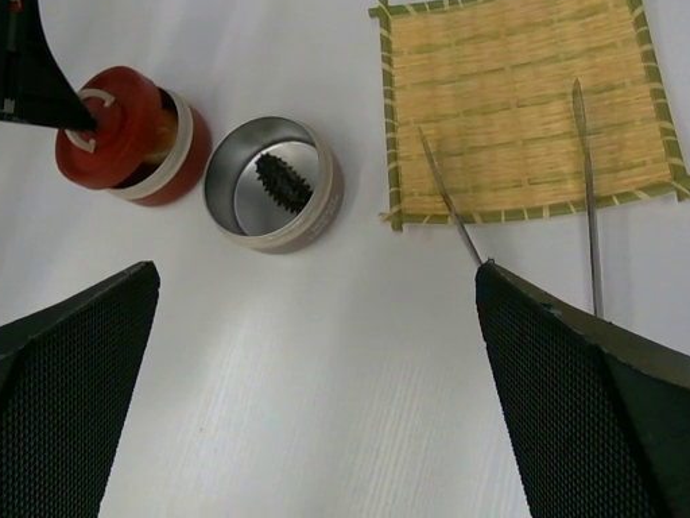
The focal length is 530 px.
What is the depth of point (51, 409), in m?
0.090
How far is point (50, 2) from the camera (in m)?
0.702
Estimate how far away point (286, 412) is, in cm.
42.1
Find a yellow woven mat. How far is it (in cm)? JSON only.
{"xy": [520, 95], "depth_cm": 42.8}
